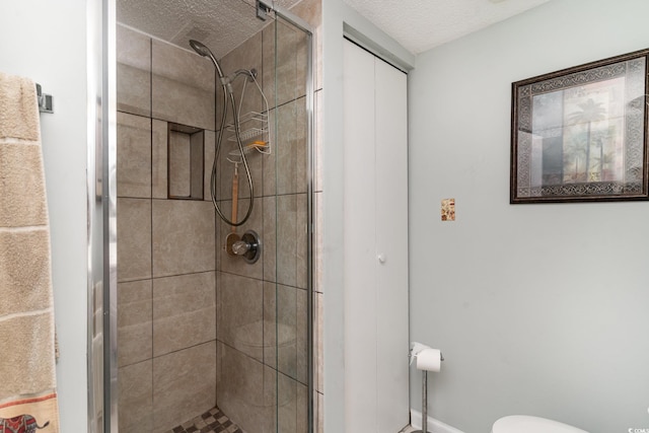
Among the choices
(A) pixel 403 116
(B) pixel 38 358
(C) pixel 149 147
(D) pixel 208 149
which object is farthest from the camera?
(A) pixel 403 116

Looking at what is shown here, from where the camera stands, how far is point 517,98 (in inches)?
58.5

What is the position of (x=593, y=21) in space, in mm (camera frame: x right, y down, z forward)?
(1149, -831, 1299)

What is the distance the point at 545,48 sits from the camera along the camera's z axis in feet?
4.65

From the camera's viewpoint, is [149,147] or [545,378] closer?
[149,147]

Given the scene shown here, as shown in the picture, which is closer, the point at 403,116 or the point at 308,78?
the point at 308,78

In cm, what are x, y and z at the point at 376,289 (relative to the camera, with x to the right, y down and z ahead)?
(28, 39, 163)

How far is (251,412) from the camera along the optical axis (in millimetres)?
1279

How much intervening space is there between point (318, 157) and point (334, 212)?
25cm

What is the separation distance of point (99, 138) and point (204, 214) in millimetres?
463

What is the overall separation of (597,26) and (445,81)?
643 millimetres

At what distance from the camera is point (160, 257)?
1117mm

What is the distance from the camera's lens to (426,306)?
180 centimetres

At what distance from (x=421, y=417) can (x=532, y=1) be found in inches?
88.5

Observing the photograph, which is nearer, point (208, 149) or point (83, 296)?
point (83, 296)

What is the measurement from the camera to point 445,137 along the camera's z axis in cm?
172

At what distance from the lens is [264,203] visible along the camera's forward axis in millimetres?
1283

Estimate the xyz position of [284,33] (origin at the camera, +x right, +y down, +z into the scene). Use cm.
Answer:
(-17, -78, 130)

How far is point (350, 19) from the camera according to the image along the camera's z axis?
1.42 metres

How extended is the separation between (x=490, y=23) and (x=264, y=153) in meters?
1.36

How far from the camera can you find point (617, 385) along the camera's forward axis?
1.24 m

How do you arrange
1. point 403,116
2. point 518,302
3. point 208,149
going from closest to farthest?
point 208,149, point 518,302, point 403,116

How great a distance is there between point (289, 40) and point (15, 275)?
122 cm
